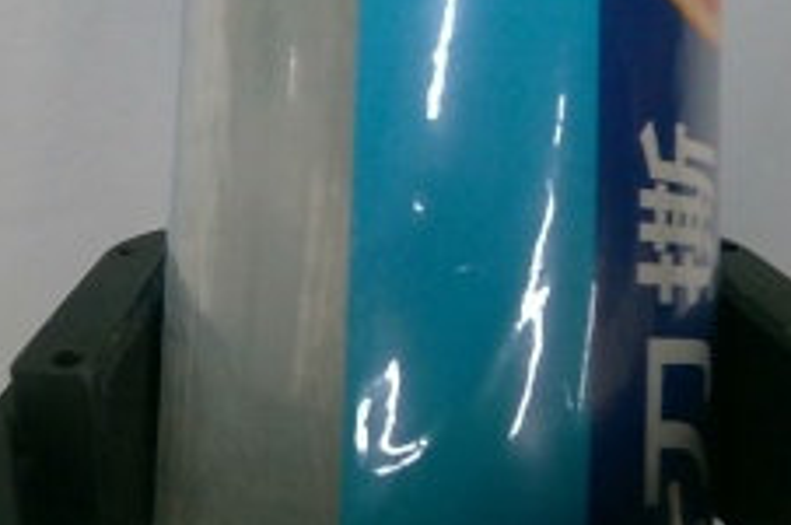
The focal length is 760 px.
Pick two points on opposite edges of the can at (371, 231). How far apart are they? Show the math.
Physical span ≈ 4.6 cm
Edges: (174, 228), (716, 237)
Span in pixels = √((716 - 174)² + (237 - 228)²) = 542 px
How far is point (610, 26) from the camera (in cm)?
5.6
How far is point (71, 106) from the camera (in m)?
0.122
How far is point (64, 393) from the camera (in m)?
0.065
